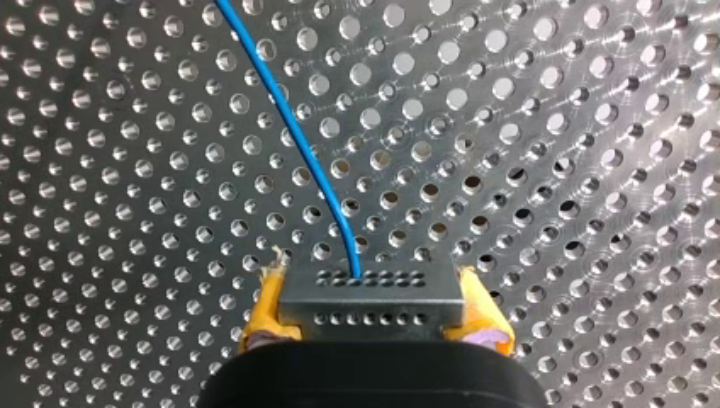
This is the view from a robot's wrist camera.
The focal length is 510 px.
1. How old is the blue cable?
Can't tell from the photo.
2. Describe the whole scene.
A gripper with yellow-wrapped fingers is holding a grey rectangular block with small holes in it. A blue cable runs from the block up to the top of the photo. Behind it is a shiny metal surface full of round holes.
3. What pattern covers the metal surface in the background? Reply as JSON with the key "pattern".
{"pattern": "rows of round holes"}
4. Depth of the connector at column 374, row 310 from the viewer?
0.109 m
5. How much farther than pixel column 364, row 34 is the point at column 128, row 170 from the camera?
0.039 m
